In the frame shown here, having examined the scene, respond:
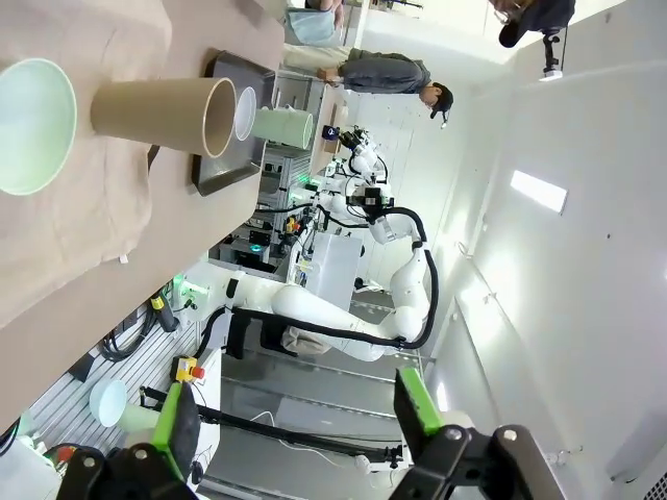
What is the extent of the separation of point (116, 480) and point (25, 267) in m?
0.337

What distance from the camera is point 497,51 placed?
10.240 feet

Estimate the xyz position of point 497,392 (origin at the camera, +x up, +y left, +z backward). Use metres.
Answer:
(-1.099, -1.406, -2.741)

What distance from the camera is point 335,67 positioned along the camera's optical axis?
252.1cm

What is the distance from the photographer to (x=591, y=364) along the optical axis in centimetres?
173.6

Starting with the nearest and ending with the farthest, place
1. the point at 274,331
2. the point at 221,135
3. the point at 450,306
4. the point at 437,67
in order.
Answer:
the point at 221,135 < the point at 274,331 < the point at 437,67 < the point at 450,306

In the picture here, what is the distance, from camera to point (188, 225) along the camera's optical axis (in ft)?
2.396

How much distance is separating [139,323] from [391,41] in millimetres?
3666

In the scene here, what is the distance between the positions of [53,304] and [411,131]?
4.652m

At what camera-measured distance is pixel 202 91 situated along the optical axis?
337mm

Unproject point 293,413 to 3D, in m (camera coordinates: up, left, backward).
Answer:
(-1.543, 0.318, -3.537)

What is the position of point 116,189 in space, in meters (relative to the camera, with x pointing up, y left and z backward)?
(0.091, 0.278, -0.444)

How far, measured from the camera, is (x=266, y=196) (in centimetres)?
253.1

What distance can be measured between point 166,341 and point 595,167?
8.486 feet

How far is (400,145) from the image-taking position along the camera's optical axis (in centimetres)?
458.8

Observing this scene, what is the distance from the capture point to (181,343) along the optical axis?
1169 millimetres

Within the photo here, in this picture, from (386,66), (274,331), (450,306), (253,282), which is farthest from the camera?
(450,306)

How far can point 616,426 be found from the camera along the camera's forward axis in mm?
1368

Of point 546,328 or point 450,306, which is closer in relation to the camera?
point 546,328

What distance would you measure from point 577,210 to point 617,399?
129.8cm

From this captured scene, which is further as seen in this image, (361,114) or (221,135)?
(361,114)

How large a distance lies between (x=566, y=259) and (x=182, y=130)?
2.609 meters

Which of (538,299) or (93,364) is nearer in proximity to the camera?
(93,364)
